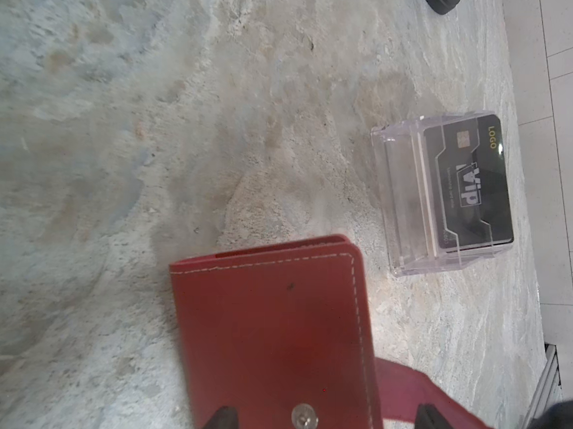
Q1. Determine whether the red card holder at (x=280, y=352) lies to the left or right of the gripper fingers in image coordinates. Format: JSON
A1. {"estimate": "left"}

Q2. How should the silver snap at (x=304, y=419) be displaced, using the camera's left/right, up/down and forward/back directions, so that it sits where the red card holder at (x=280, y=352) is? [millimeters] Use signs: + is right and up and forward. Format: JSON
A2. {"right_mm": -9, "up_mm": 20, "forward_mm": 1}

